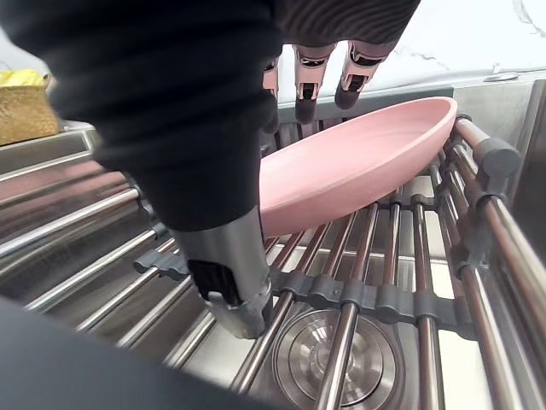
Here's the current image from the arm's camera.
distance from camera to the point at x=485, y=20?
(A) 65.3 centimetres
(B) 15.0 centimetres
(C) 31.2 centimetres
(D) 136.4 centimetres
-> C
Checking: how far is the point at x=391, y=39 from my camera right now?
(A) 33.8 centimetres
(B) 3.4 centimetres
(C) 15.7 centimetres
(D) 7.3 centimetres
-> D
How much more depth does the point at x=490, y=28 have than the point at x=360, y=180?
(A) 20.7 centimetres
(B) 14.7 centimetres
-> A
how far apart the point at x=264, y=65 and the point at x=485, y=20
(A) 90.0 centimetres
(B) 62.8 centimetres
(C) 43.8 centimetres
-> C
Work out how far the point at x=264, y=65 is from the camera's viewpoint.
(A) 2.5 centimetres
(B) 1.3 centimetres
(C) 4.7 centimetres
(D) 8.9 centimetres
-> C
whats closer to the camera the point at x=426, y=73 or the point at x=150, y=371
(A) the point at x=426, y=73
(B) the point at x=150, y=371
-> B
